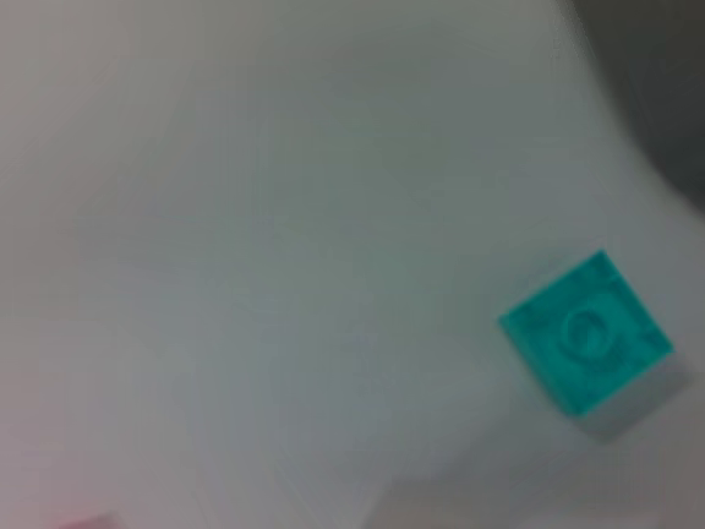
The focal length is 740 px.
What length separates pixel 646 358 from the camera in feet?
0.630

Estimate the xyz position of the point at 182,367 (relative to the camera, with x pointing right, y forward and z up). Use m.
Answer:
(-0.043, 0.189, -0.026)

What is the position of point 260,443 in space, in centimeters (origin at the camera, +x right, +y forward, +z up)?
(-2.3, 18.7, -4.5)

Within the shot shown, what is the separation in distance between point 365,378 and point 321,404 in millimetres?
13

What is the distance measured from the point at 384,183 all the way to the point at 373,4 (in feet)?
0.168

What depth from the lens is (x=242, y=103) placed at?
0.201 meters

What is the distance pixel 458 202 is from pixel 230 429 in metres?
0.085

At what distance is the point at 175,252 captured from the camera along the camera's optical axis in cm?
19.3

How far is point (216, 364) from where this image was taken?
19.0cm

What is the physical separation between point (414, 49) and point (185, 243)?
0.271 feet

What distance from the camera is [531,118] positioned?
0.680 ft

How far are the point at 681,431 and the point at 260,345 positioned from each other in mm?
113

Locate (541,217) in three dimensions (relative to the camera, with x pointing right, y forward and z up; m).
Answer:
(0.052, 0.203, 0.013)

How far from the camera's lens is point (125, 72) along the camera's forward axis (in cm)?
20.0

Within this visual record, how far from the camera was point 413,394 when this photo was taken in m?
0.192

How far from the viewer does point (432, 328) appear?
195 millimetres

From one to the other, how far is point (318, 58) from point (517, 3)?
5.9 centimetres

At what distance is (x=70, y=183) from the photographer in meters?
0.194
